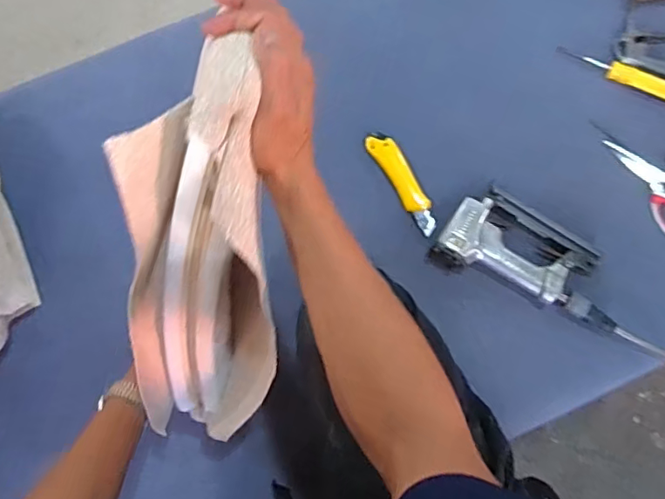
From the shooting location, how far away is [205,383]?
576 mm

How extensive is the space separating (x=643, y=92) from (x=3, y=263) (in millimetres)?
935

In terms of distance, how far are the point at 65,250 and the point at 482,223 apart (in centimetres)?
59.2

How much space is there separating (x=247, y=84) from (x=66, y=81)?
580 millimetres

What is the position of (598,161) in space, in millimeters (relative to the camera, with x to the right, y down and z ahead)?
(381, -126, 778)

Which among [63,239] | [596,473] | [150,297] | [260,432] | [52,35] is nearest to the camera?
[150,297]

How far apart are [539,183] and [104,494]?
67.8 centimetres

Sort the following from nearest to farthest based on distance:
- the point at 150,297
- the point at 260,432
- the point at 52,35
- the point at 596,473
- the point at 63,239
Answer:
the point at 150,297
the point at 260,432
the point at 63,239
the point at 596,473
the point at 52,35

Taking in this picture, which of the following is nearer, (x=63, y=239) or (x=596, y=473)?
(x=63, y=239)

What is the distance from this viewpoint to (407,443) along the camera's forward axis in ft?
1.245

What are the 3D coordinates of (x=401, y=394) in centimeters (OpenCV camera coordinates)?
(4.9, 10.3, 38.4)

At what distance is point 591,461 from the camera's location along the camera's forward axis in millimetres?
1364

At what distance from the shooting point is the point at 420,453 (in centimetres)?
37.4

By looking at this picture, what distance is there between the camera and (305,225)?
404mm

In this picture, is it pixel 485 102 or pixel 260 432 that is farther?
pixel 485 102

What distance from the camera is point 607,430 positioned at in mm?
1370

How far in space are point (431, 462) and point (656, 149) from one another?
624 millimetres

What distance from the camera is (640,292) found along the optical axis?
72.0 centimetres

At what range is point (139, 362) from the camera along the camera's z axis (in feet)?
1.655

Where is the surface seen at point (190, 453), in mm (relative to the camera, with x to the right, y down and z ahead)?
(-185, 265, 708)

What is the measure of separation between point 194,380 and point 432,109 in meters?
0.568

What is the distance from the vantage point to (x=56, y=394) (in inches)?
30.70
